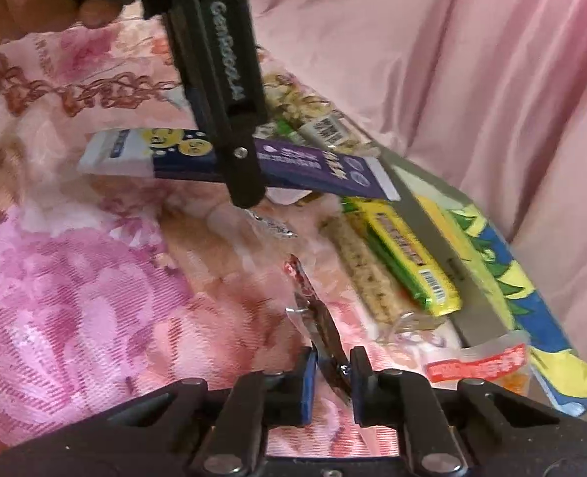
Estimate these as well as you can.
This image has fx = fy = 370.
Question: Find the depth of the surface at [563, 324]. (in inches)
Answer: The depth at the surface at [563, 324] is 16.3 inches.

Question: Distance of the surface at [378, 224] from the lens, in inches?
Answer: The surface at [378, 224] is at a depth of 10.7 inches.

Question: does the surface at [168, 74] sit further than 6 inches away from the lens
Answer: yes

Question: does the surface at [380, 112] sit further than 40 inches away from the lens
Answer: no

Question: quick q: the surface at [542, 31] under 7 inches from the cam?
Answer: no

